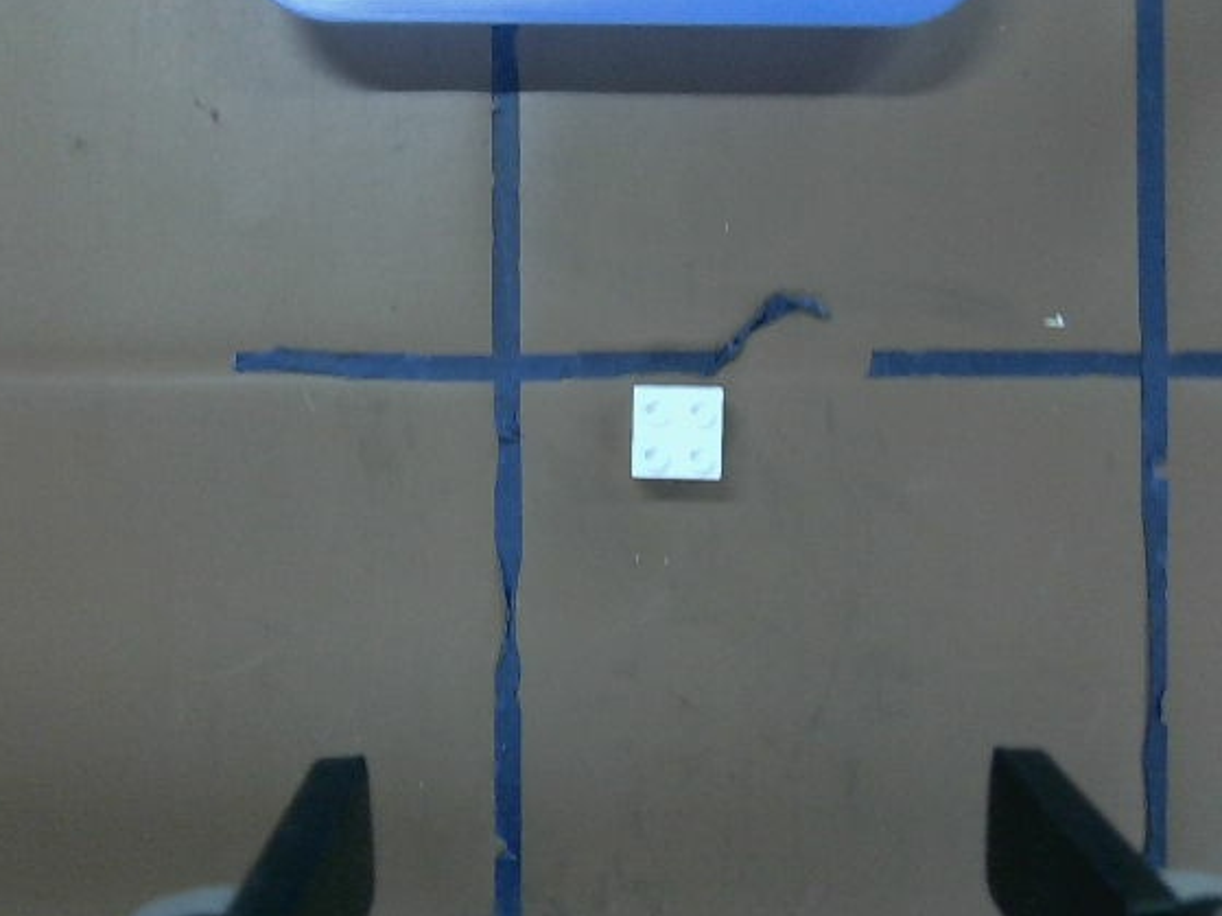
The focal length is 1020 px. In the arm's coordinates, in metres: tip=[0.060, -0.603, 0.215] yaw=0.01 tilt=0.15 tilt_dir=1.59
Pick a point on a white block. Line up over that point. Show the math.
White block: pixel (678, 420)
Going straight down, the gripper lands at: (635, 591)
Offset right in the picture ≈ 0.016 m
Offset up in the picture ≈ 0.063 m
Picture right, in the arm's axes = (cos(yaw), sin(yaw)) = (cos(0.01), sin(0.01)) = (1.000, 0.010)
Picture up, in the arm's axes = (-sin(yaw), cos(yaw)) = (-0.010, 1.000)
Move = offset right * picture right + offset up * picture up = 0.016 * (1.000, 0.010) + 0.063 * (-0.010, 1.000) = (0.015, 0.063) m
Goal = tip + move = (0.060, -0.603) + (0.015, 0.063) = (0.075, -0.540) m
Length of the move = sqrt(0.015^2 + 0.063^2) = 0.065 m
Lined up already (within 0.02 m)? 0.065 >= 0.02, so no
